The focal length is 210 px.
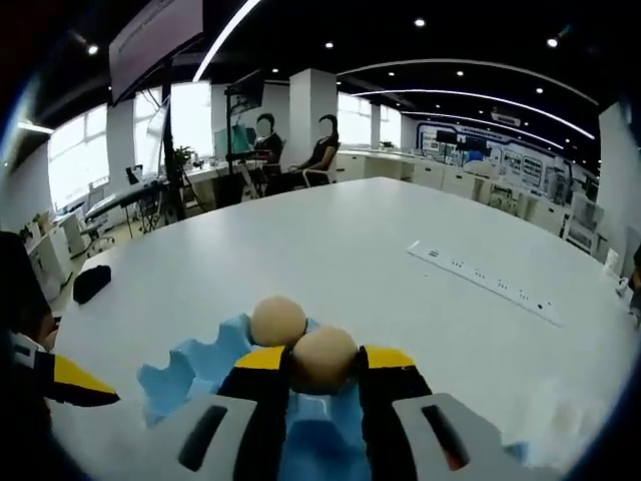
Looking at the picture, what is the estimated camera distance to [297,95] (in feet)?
11.614

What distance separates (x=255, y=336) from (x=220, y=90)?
519.3 centimetres

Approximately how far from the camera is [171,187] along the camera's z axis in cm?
56.4

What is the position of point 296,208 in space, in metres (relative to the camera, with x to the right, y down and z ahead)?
(-0.066, -0.098, 0.509)

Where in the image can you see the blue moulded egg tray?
(190, 376)

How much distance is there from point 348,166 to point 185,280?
10.876ft

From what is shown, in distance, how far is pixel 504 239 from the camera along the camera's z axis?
0.371 m

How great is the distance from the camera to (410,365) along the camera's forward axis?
0.080 metres

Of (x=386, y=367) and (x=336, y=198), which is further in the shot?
(x=336, y=198)

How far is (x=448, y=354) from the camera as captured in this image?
0.150 m

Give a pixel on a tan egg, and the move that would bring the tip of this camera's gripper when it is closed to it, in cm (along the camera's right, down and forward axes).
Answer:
[323, 360], offset (-1.2, 0.1, -3.2)

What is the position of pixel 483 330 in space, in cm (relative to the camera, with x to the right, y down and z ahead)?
(17.1, 8.7, 16.6)

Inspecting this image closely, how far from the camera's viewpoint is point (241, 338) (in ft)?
0.469

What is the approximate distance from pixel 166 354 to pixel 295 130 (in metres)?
4.629

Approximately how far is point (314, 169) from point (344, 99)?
4.338 meters

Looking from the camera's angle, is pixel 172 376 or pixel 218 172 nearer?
pixel 172 376

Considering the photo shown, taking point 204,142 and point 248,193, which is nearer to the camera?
point 248,193

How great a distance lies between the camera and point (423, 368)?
142mm

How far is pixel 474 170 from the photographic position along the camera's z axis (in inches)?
74.03
